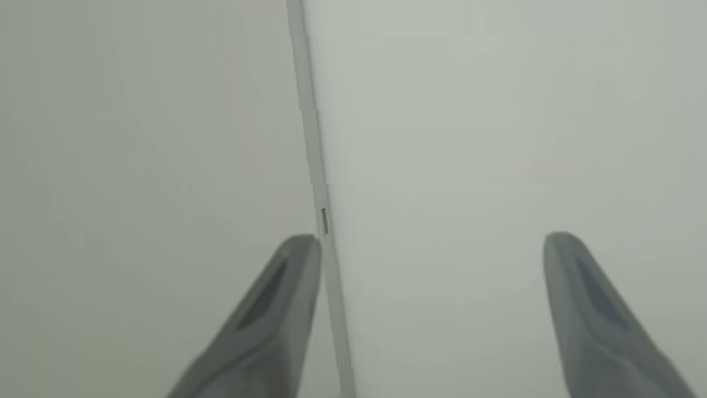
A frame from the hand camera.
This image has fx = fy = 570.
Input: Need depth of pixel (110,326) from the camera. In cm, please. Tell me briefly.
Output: 56.2 cm or so.
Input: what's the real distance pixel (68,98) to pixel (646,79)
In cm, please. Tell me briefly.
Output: Close to 51.4 cm.
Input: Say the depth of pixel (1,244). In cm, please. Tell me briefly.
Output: Approximately 48.7 cm.
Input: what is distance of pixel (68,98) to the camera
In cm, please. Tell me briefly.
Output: It's about 52.0 cm away.
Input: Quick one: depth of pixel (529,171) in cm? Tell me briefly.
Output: Roughly 59.6 cm.
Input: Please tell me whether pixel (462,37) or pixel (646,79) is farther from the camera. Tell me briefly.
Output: It would be pixel (462,37).
